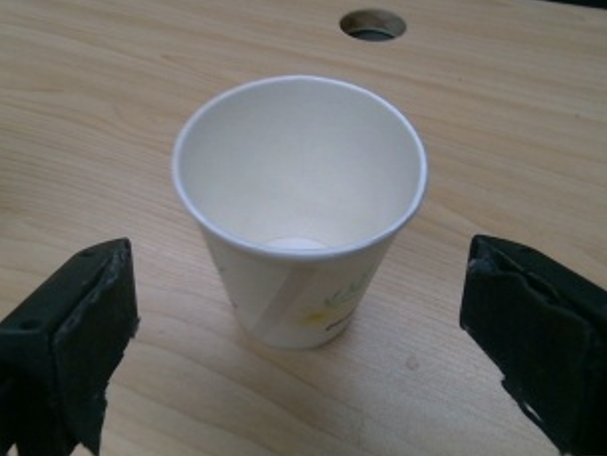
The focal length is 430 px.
1. Is the surface at 578,233 nearer to the camera than the surface at 333,351, or the other way round?
The surface at 333,351
2. Does the white paper cup seen at 301,206 lie beyond 30 cm of the camera? Return a boolean. Answer 'none' if you can't see it.
False
3. How far is the surface at 598,229 from where the picture was taken? I need it in cm. Roughly is fine.
21 cm
